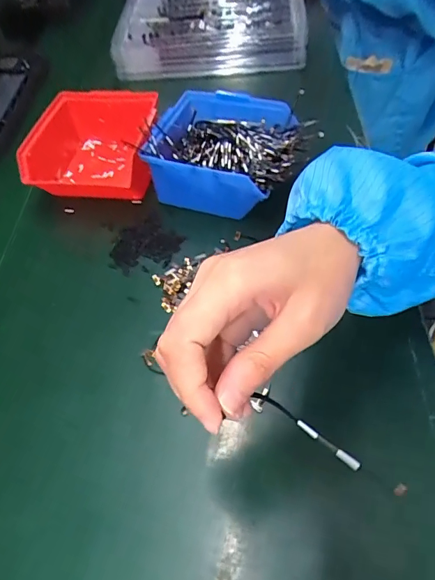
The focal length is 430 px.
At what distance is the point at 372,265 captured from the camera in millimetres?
217

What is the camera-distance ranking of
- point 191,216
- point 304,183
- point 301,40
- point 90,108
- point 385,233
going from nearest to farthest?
point 385,233 → point 304,183 → point 191,216 → point 90,108 → point 301,40

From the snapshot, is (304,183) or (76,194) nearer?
(304,183)

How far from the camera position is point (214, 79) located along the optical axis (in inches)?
26.28

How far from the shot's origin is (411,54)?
0.74m

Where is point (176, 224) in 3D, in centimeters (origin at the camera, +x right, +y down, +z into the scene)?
(-4.4, -7.0, 45.8)

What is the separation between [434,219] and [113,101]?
0.40 meters

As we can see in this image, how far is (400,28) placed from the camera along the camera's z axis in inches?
29.62

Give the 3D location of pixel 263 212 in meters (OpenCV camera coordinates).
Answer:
(0.043, -0.074, 0.412)

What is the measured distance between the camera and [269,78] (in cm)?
66.1

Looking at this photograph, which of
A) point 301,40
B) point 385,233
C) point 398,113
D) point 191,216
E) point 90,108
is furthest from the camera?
point 398,113

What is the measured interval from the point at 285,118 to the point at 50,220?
0.28 m

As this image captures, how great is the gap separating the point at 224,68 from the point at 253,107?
0.24 m

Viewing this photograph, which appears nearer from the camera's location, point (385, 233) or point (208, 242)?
point (385, 233)

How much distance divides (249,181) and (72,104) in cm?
26.3

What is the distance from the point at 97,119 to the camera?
0.53 metres

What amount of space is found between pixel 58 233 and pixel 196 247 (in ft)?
0.51

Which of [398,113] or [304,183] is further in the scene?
[398,113]

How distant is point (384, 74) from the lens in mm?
789

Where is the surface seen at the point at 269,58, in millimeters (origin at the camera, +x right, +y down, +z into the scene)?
(75, -335, 627)

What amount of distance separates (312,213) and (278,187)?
0.18m

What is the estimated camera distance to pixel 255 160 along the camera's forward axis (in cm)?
42.8

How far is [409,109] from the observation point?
832 millimetres
